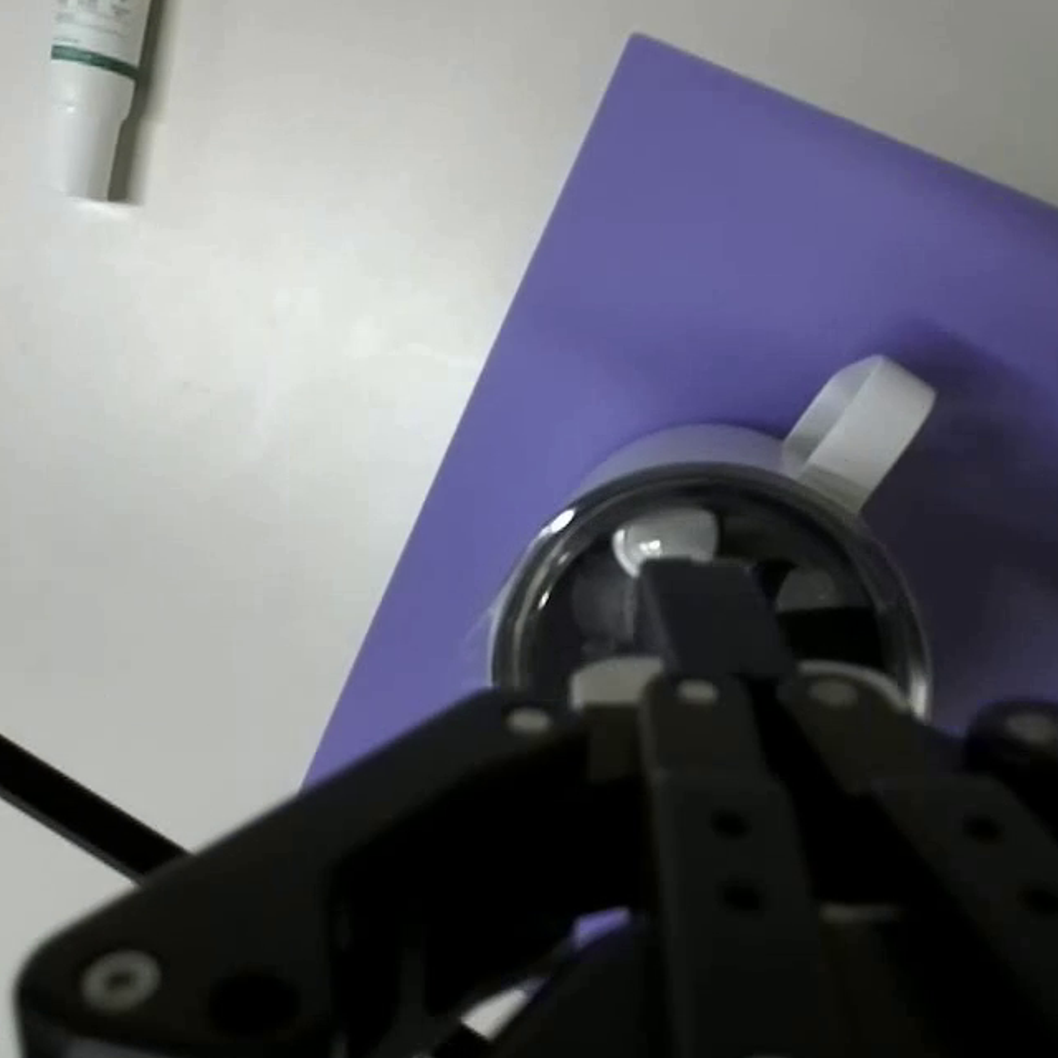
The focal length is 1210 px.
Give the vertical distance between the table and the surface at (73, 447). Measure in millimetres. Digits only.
0
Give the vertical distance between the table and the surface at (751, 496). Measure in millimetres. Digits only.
99
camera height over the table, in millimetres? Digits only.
337
